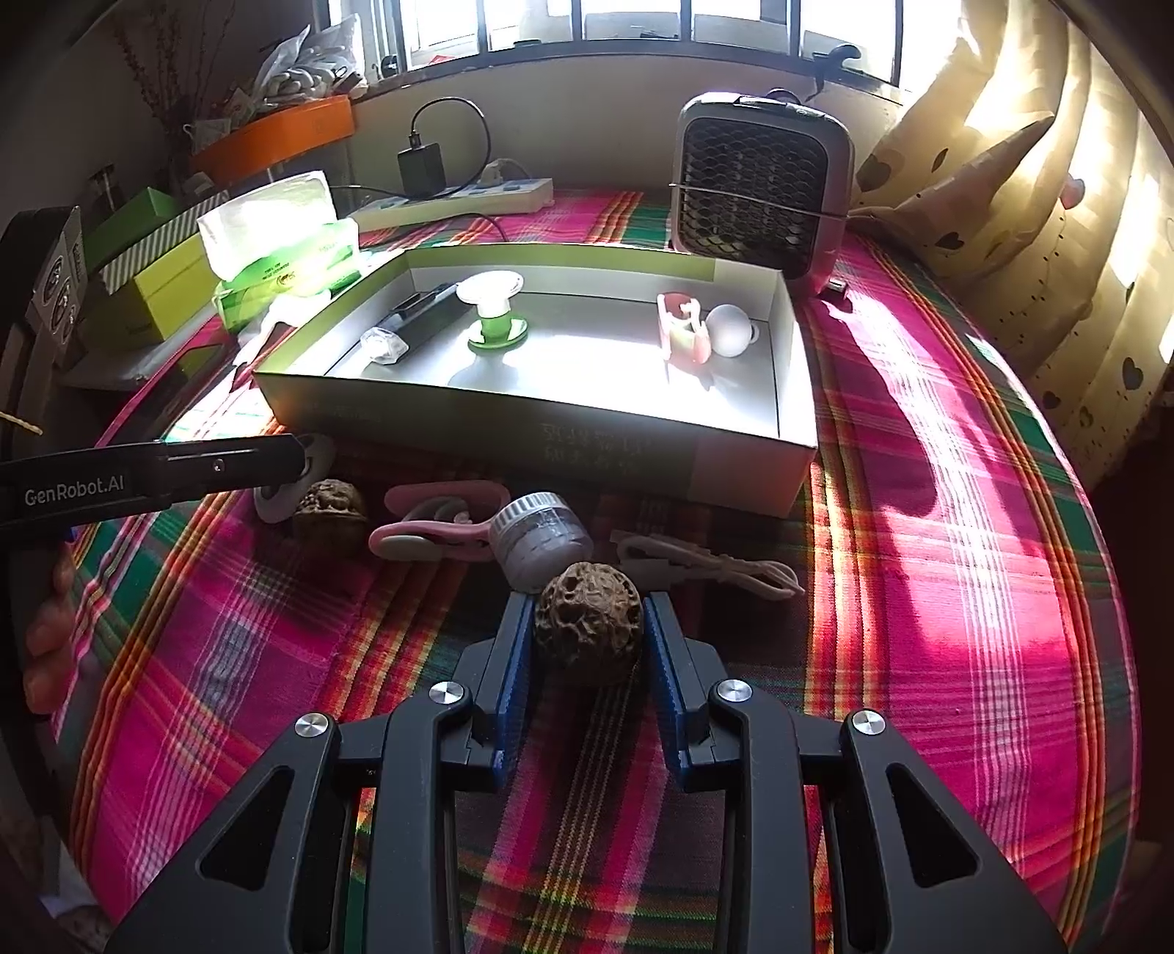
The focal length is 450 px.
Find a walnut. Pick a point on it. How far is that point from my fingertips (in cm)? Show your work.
Where the fingertips would meet: pixel (587, 617), depth: about 12.9 cm
Walnut: pixel (588, 621), depth: about 10.2 cm
Forward = object depth - fingertip depth = 10.2 - 12.9 = -2.7 cm
Right of the fingertips: about 0.0 cm
Down from the fingertips: about -0.7 cm
Distance = sqrt(forward^2 + right^2 + down^2) = sqrt((-2.7)^2 + 0.0^2 + (-0.7)^2) = 2.8 cm
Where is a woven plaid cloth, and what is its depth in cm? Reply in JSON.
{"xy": [943, 544], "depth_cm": 13.6}
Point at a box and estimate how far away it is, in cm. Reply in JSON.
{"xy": [646, 422], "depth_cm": 13.0}
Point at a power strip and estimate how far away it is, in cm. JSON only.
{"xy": [523, 194], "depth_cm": 38.9}
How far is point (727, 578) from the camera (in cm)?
12.6
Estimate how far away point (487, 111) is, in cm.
45.2
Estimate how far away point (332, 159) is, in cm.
47.6
